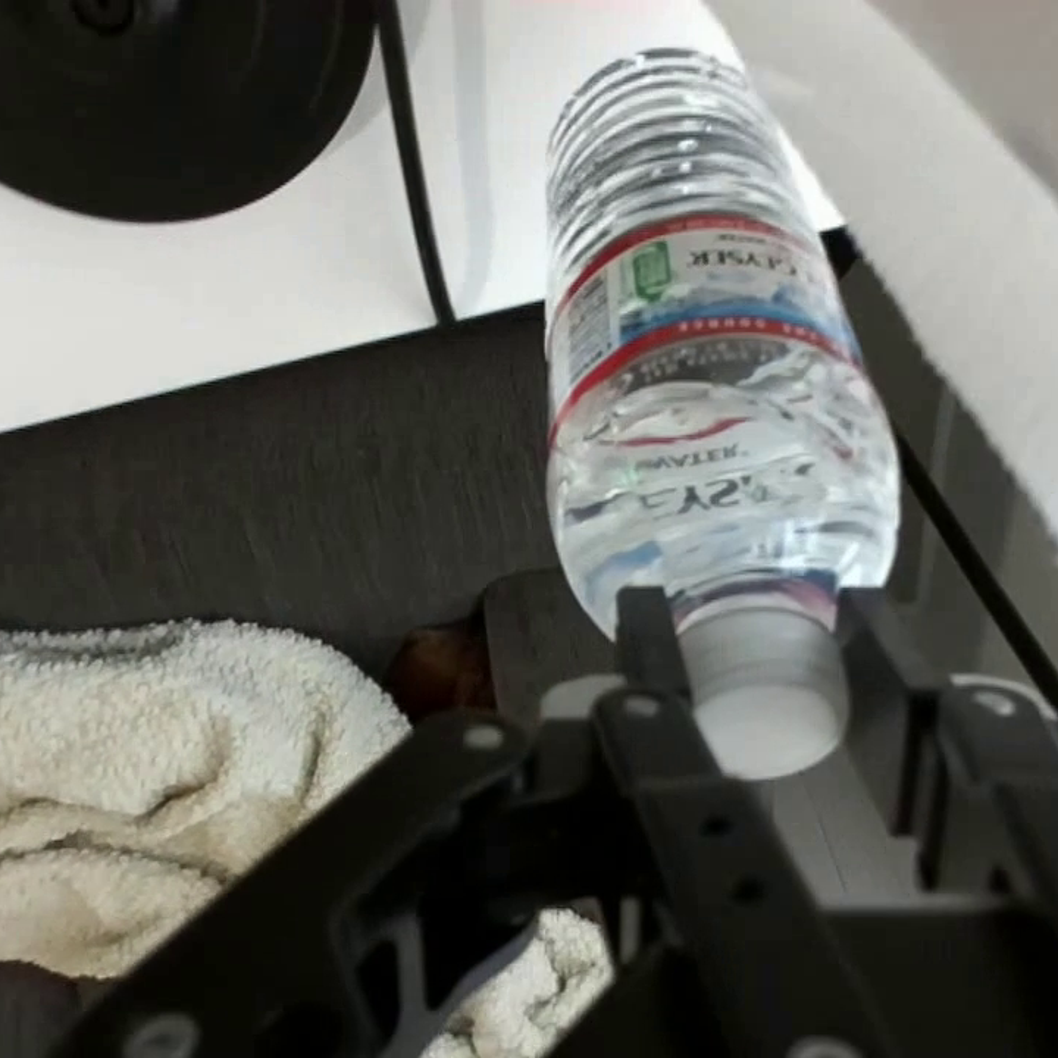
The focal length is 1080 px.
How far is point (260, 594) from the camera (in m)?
0.920
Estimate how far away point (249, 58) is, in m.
0.316
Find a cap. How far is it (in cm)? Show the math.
Pixel: (763, 659)
Opposite edges: (751, 608), (786, 775)
Apparent size = √((786 - 751)² + (775 - 608)²) = 171 px
Real size ≈ 2.5 cm
Distance from the camera = focal length × real size / apparent size = 1080 × 2.5 / 171 = 15.8 cm
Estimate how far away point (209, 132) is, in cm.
33.0
